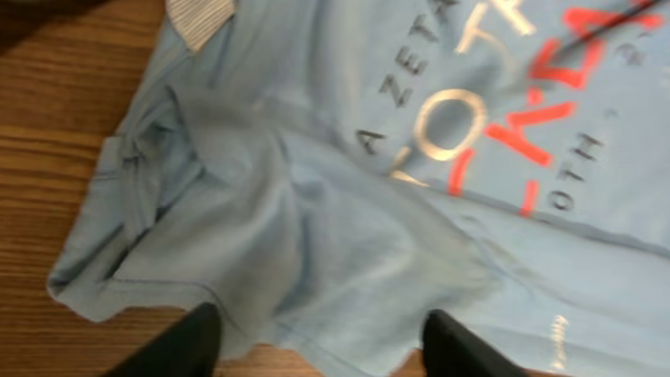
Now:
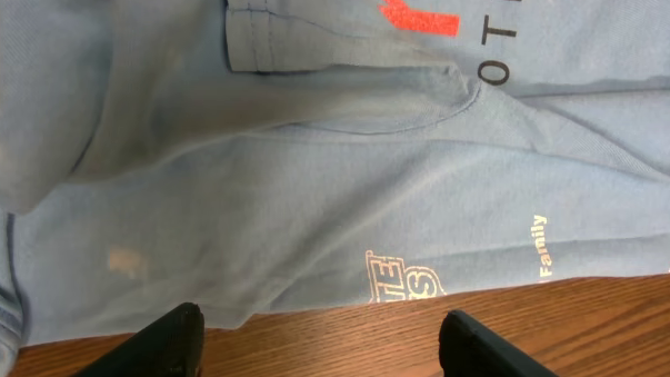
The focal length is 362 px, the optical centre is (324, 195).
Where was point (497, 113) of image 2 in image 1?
[557, 229]
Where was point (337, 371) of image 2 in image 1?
out of view
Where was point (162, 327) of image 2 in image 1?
on the gripper
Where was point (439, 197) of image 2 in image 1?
[499, 278]
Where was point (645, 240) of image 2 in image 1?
[625, 362]
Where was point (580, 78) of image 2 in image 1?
[611, 224]
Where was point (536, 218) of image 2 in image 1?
[558, 318]
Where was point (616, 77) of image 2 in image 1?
[632, 231]
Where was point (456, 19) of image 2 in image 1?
[550, 156]
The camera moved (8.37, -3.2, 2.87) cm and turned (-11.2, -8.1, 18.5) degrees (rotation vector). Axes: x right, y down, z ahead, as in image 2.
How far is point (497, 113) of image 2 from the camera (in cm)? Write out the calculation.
In image 1: (557, 229)
Lens distortion: small
Corrected for the turn = (557, 229) rotated by (11.2, 8.1, -18.5) degrees = (630, 64)
Shift in x = 630 − 497 = 133 px
Pixels from centre = 630 − 324 = 306 px
Depth = (focal length × move right − pixels from centre × move ahead) / shift = (362 × 8.37 − 306 × 2.87) / 133 = (3029.94 − 878.22) / 133 = 2151.72 / 133 = 16.2 cm
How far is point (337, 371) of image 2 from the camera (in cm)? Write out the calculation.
In image 1: out of view, so can't triangulate
Depth by eye ≈ 20.1 cm
